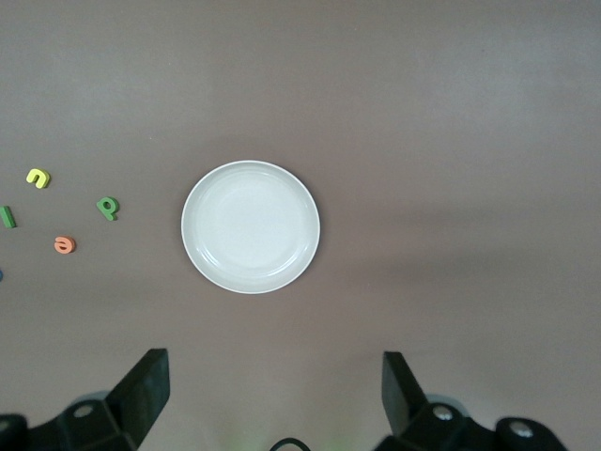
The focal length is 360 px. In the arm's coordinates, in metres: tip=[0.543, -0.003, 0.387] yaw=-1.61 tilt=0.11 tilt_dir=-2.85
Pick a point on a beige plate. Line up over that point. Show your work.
Beige plate: at (251, 226)
Spot straight below the gripper: (283, 211)
Error right in the picture ~ -0.048 m
Error up in the picture ~ -0.023 m
Picture right, in the arm's axes = (cos(yaw), sin(yaw)) = (cos(-1.61), sin(-1.61)) = (-0.039, -0.999)
Picture up, in the arm's axes = (-sin(yaw), cos(yaw)) = (0.999, -0.039)
Move = error right * picture right + error up * picture up = -0.048 * (-0.039, -0.999) + (-0.023) * (0.999, -0.039) = (-0.021, 0.049) m
Target = tip + move = (0.543, -0.003) + (-0.021, 0.049) = (0.522, 0.046) m
Distance to move = sqrt((-0.021)**2 + 0.049**2) = 0.053 m
Lined up before moving (within 0.02 m)? 0.053 >= 0.02, so no
